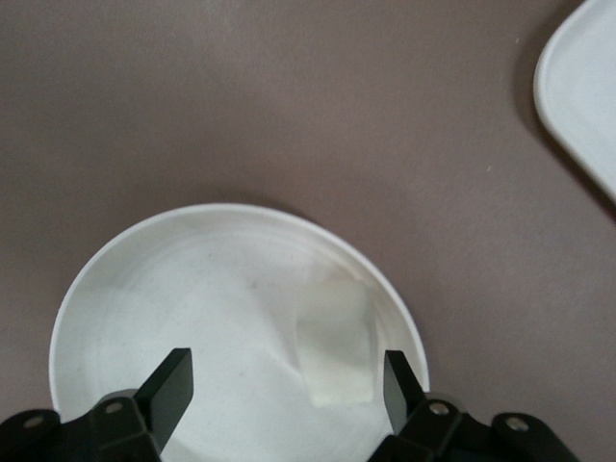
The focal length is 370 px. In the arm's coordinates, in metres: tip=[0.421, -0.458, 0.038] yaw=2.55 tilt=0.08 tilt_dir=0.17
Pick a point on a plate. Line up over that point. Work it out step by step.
Plate: at (192, 289)
Spot straight below the gripper: (295, 341)
Gap right in the picture ≈ -0.056 m
Gap up in the picture ≈ 0.029 m
Picture right, in the arm's axes = (cos(yaw), sin(yaw)) = (cos(2.55), sin(2.55)) = (-0.830, 0.558)
Picture up, in the arm's axes = (-sin(yaw), cos(yaw)) = (-0.558, -0.830)
Move = gap right × picture right + gap up × picture up = -0.056 × (-0.830, 0.558) + 0.029 × (-0.558, -0.830) = (0.030, -0.055) m
New position = tip + move = (0.421, -0.458) + (0.030, -0.055) = (0.451, -0.513) m
Distance to move = √(0.030² + (-0.055)²) = 0.063 m
Lined up before moving (within 0.02 m)? 0.063 ≥ 0.02, so no
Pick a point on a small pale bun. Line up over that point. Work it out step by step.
Small pale bun: at (334, 346)
Spot straight below the gripper: (295, 341)
Gap right in the picture ≈ 0.020 m
Gap up in the picture ≈ -0.001 m
Picture right, in the arm's axes = (cos(yaw), sin(yaw)) = (cos(2.55), sin(2.55)) = (-0.830, 0.558)
Picture up, in the arm's axes = (-sin(yaw), cos(yaw)) = (-0.558, -0.830)
Move = gap right × picture right + gap up × picture up = 0.020 × (-0.830, 0.558) + (-0.001) × (-0.558, -0.830) = (-0.016, 0.012) m
New position = tip + move = (0.421, -0.458) + (-0.016, 0.012) = (0.405, -0.446) m
Distance to move = √((-0.016)² + 0.012²) = 0.02000 m
Lined up before moving (within 0.02 m)? 0.02000 ≥ 0.02, so no
